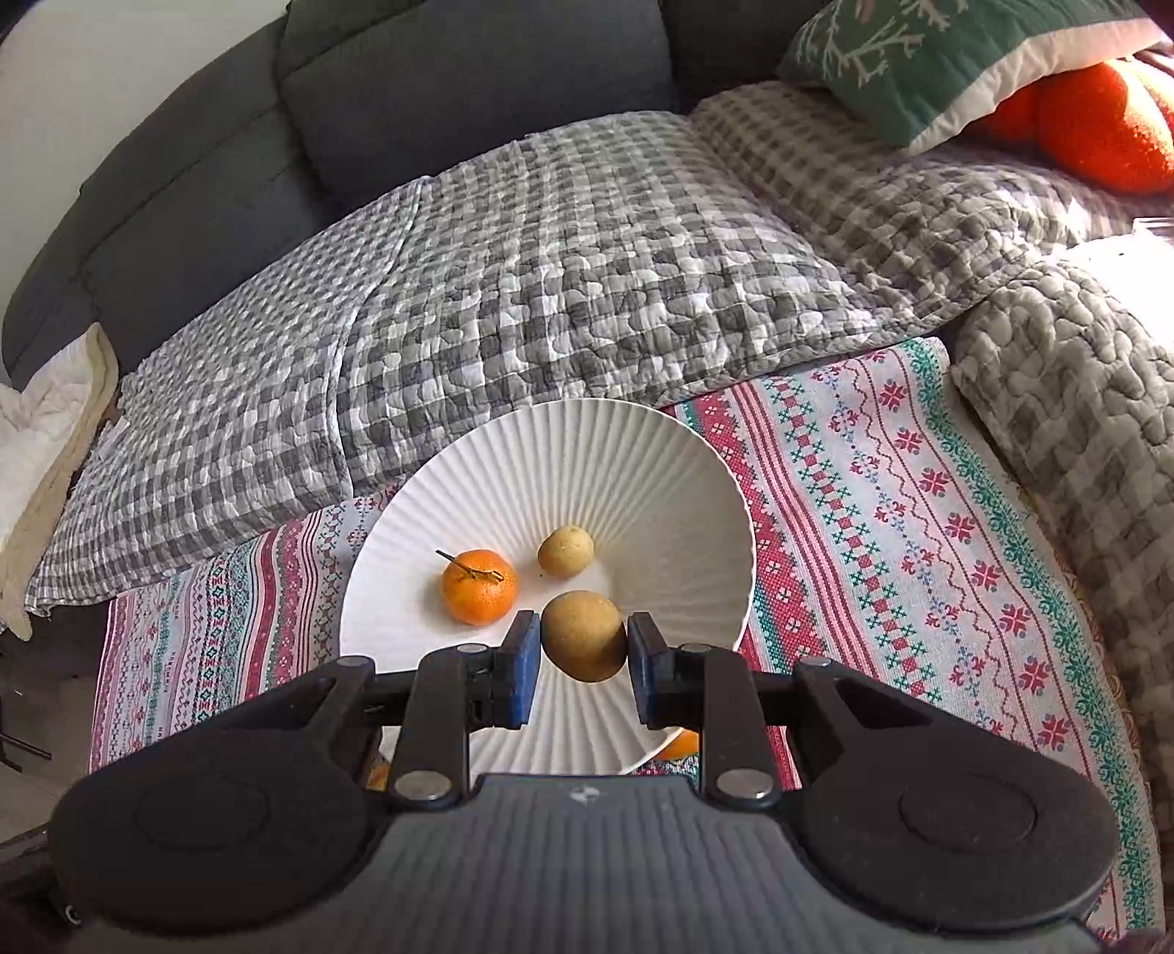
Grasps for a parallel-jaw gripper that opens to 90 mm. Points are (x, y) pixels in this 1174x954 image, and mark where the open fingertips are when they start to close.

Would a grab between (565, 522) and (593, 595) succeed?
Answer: Yes

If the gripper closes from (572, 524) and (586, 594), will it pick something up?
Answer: Yes

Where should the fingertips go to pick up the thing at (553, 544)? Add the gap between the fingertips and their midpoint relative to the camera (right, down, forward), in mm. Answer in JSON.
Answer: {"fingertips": [[566, 513], [577, 612]], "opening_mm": 58, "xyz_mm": [-5, 31, 276]}

